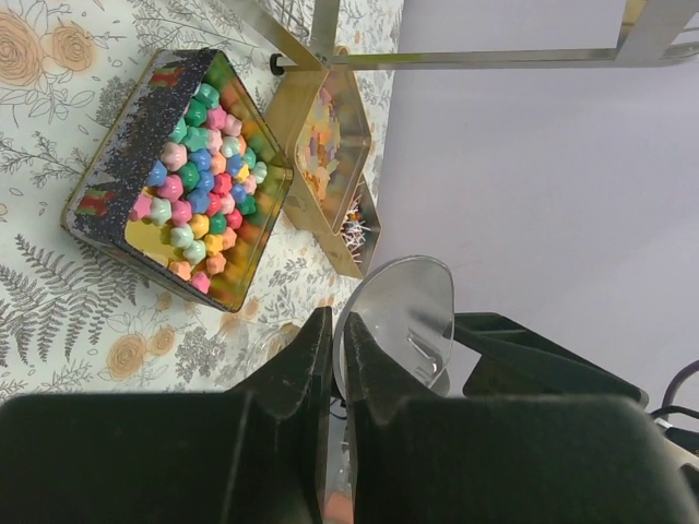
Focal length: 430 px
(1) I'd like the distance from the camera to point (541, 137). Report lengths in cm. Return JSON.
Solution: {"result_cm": 82.2}
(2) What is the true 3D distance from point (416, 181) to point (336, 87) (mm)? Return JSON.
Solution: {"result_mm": 379}
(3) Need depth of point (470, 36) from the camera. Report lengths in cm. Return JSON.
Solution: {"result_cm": 84.8}
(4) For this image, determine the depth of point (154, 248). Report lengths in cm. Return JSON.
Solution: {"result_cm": 36.8}
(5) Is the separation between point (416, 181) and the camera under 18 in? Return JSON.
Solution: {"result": false}
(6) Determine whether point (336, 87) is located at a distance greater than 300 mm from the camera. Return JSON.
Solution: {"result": true}
